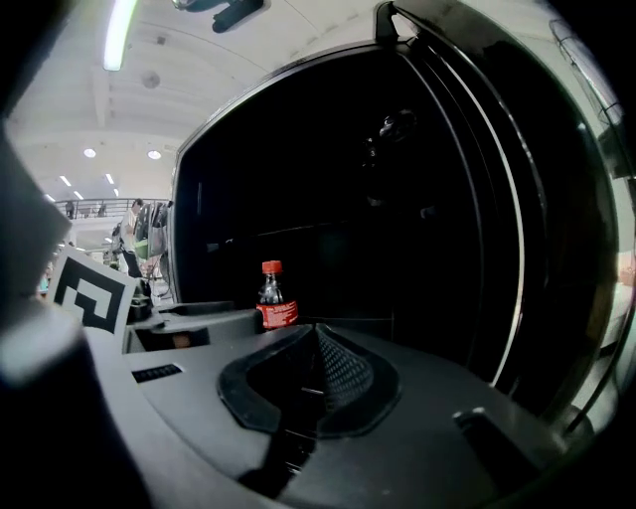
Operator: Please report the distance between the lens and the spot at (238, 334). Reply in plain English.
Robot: That's 4.9 inches.
